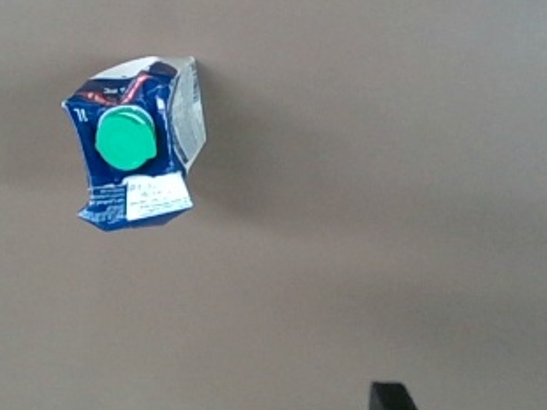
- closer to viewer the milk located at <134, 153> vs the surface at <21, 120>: The milk located at <134, 153>.
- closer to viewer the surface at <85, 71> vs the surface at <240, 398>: The surface at <85, 71>.
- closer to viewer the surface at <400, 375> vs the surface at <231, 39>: The surface at <231, 39>.
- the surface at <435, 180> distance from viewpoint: 57 cm.
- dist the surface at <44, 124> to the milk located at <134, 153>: 22 cm.
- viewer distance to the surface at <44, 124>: 54 cm.
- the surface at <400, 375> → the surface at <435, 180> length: 18 cm.
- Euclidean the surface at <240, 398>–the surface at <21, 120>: 31 cm.
